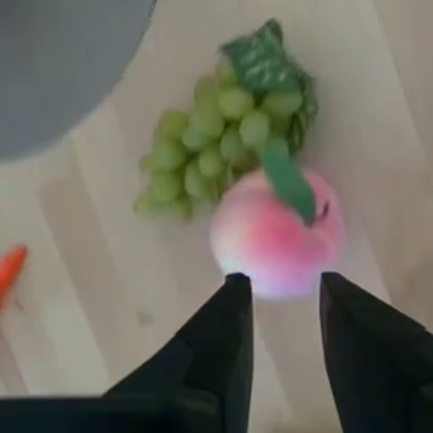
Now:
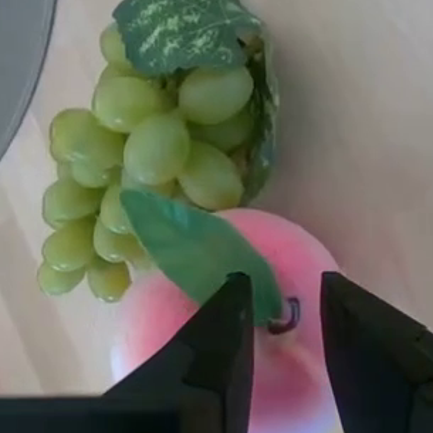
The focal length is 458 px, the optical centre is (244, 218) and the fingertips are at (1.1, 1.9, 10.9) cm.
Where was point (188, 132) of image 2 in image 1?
[268, 121]
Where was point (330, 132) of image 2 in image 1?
[335, 130]
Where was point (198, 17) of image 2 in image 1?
[279, 64]
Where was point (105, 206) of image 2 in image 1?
[203, 160]
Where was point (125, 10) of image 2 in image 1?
[234, 51]
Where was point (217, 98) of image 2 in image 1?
[286, 104]
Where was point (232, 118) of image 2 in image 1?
[290, 115]
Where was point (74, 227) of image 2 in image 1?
[168, 175]
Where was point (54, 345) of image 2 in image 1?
[100, 269]
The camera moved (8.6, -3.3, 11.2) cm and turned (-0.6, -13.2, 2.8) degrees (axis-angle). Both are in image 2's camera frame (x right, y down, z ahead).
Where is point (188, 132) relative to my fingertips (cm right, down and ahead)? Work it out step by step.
In image 1: (268, 121)
Lens distortion: small
Corrected for the turn = (268, 121) rotated by (0.6, 13.2, -2.8) degrees = (372, 108)
Disparity in x = 372 − 188 = 184 px
Pixels from centre = 372 − 244 = 128 px
Depth = (focal length × move right − pixels from centre × move ahead) / disparity = (458 × 8.6 − 128 × 11.2) / 184 = (3938.8 − 1433.6) / 184 = 2505.2 / 184 = 13.6 cm
Right of the camera = (x − centre x) × depth / focal length = (188 − 244) × 13.6 / 458 = -1.7 cm
Down from the camera = (y − centre y) × depth / focal length = (132 − 218) × 13.6 / 458 = -2.6 cm
From the fingertips = (right, down, depth) − fingertips = (-1.7, -2.6, 13.6) − (1.1, 1.9, 10.9) = (-2.8, -4.5, 2.7) cm
Between the fingers? no
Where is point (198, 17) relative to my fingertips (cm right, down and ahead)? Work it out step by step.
In image 1: (279, 64)
Lens distortion: small
Corrected for the turn = (279, 64) rotated by (0.6, 13.2, -2.8) degrees = (381, 47)
Disparity in x = 381 − 198 = 183 px
Pixels from centre = 381 − 244 = 137 px
Depth = (focal length × move right − pixels from centre × move ahead) / disparity = (458 × 8.6 − 137 × 11.2) / 183 = (3938.8 − 1534.4) / 183 = 2404.4 / 183 = 13.1 cm
Right of the camera = (x − centre x) × depth / focal length = (198 − 244) × 13.1 / 458 = -1.3 cm
Down from the camera = (y − centre y) × depth / focal length = (17 − 218) × 13.1 / 458 = -5.7 cm
From the fingertips = (right, down, depth) − fingertips = (-1.3, -5.7, 13.1) − (1.1, 1.9, 10.9) = (-2.4, -7.6, 2.2) cm
Between the fingers? no
